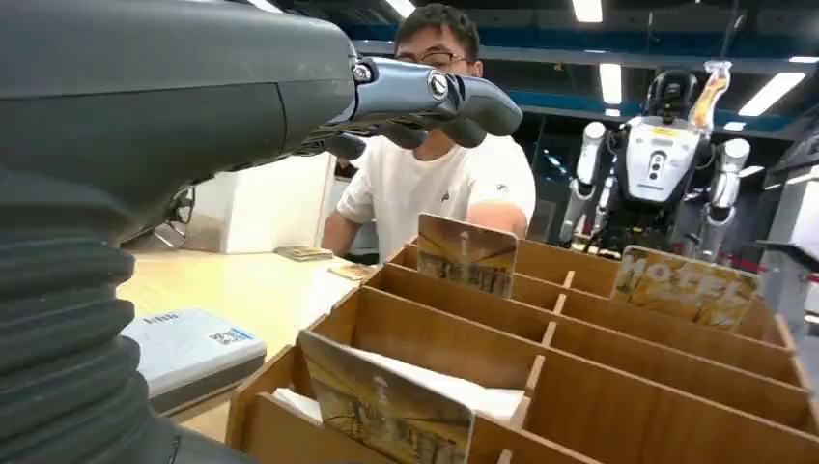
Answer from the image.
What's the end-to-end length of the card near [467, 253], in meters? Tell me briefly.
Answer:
Estimated 0.051 meters.
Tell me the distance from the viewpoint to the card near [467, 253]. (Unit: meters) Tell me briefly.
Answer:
Roughly 0.217 meters.
